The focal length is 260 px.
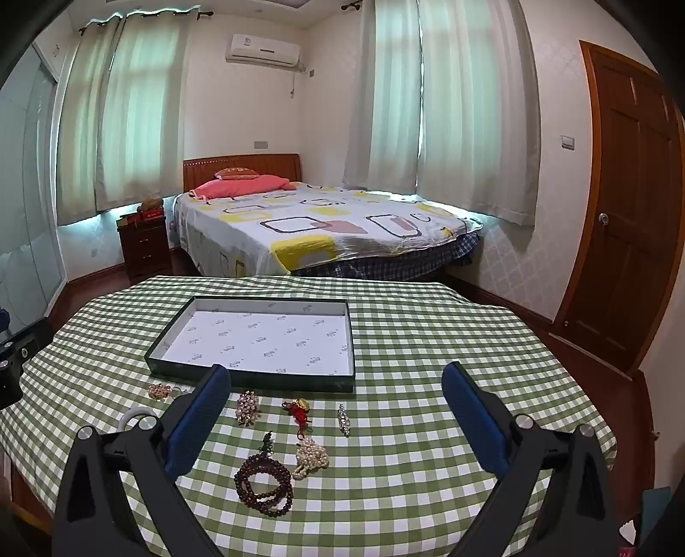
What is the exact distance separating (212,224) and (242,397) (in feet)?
3.39

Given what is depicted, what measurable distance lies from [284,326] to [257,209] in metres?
1.00

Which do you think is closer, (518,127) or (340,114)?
(518,127)

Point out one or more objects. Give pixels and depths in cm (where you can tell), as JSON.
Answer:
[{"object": "dark-red bead bracelet", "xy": [265, 483]}, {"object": "slim silver clip", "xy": [343, 420], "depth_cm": 29.9}]

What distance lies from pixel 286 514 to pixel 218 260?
1087mm

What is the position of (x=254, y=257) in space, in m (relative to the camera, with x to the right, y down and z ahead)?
(-0.244, -0.114, 0.781)

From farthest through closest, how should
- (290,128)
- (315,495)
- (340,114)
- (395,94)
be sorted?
(290,128) → (340,114) → (395,94) → (315,495)

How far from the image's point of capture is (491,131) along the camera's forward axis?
118.7 cm

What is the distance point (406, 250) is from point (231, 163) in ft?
7.21

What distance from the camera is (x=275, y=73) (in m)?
2.17

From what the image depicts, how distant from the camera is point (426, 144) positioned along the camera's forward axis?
158.0cm

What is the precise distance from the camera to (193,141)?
2.02 m

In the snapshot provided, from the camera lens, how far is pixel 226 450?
0.823 feet

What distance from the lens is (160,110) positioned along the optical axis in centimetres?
156.3

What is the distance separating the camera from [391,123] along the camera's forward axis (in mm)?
1708

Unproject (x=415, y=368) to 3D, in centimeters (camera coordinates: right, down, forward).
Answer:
(13.1, 11.8, 39.8)

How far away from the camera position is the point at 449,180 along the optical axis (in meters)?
1.53

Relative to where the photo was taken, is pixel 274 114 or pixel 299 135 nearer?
pixel 274 114
